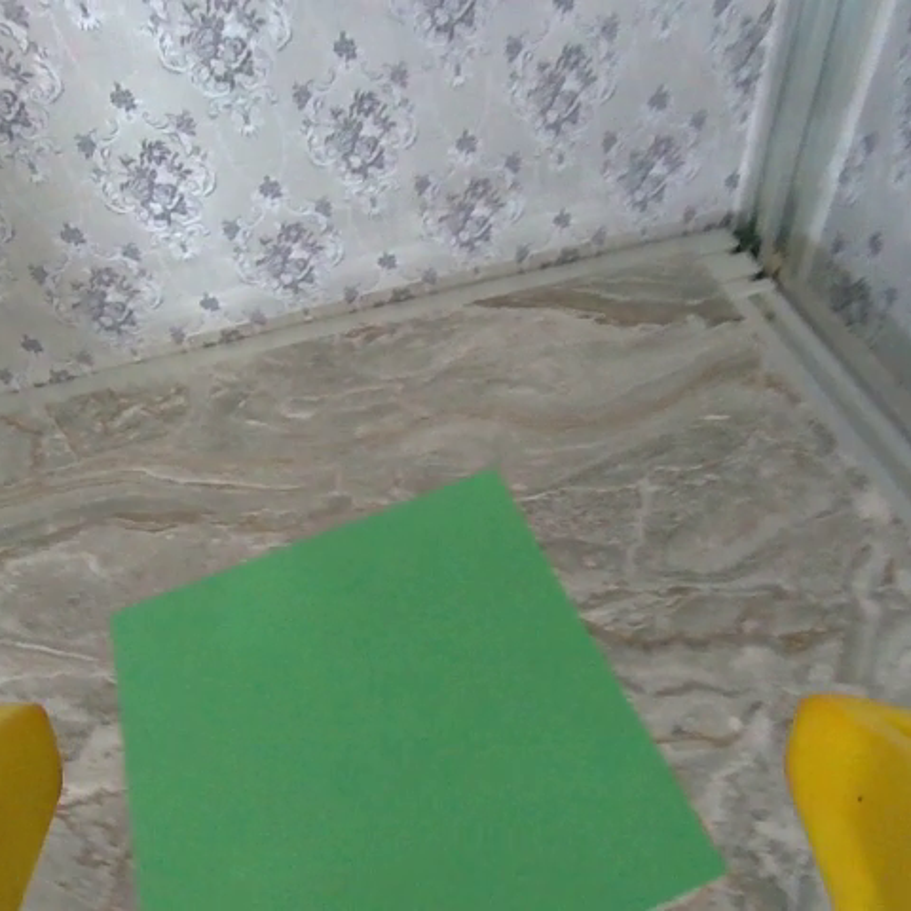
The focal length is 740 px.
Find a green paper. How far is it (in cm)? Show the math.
Position in the image: (378, 716)
Opposite edges: (135, 852), (609, 674)
Apparent span = sqrt((609 - 135)**2 + (852 - 674)**2) = 506 px
Real span ~ 19.5 cm
Distance from the camera = focal length * real span / apparent span = 740 * 19.5 / 506 = 28.5 cm
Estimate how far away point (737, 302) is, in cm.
43.0
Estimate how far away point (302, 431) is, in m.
0.408
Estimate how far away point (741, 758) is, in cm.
27.1
